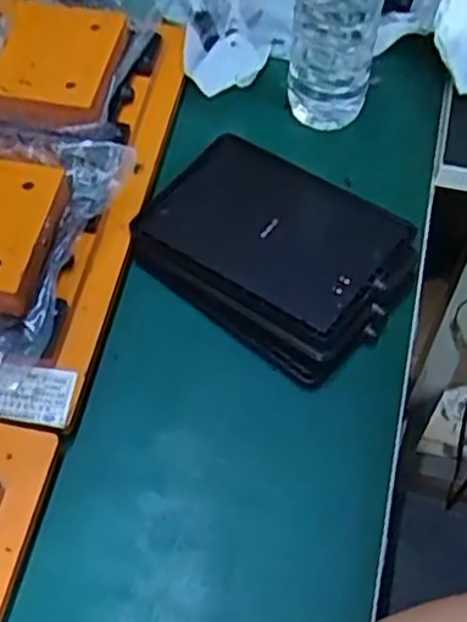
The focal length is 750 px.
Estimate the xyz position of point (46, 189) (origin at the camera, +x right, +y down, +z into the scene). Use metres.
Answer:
(-0.117, -0.074, 0.490)

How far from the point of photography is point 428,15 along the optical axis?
0.642 m

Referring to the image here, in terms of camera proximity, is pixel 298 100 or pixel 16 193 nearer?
pixel 16 193

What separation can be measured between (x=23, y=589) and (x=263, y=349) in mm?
212

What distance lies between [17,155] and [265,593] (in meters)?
0.328

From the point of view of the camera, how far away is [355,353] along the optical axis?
0.491 m

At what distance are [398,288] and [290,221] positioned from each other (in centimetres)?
8.7

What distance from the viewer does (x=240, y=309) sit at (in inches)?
19.72

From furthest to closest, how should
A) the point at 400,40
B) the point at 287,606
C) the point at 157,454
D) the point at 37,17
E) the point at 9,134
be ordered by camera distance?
the point at 400,40 → the point at 37,17 → the point at 9,134 → the point at 157,454 → the point at 287,606

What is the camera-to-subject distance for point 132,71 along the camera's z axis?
60.2 cm

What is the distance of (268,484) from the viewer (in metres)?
0.447

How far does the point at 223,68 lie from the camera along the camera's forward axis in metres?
0.609

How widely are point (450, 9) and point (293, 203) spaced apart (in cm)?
20.4

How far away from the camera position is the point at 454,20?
1.996 feet

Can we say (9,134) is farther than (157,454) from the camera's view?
Yes

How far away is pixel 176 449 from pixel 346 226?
0.624ft

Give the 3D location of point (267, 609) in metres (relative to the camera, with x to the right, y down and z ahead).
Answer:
(0.019, 0.165, 0.396)

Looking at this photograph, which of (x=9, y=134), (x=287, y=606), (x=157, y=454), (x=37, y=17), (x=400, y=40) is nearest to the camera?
(x=287, y=606)

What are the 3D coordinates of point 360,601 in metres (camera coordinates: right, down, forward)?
(0.072, 0.164, 0.404)

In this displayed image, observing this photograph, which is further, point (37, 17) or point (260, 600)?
point (37, 17)

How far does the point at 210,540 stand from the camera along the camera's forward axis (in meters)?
0.422

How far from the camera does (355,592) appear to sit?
1.339 feet

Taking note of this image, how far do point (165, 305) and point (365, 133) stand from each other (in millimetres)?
230
